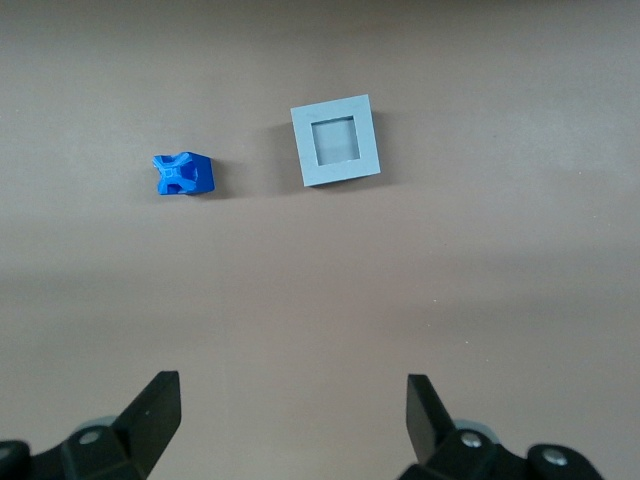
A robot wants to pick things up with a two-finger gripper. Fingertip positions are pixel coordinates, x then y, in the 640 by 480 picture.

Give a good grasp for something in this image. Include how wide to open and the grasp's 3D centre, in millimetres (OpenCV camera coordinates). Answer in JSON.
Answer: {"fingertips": [[155, 146], [206, 200]], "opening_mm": 88, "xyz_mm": [-175, -82, 470]}

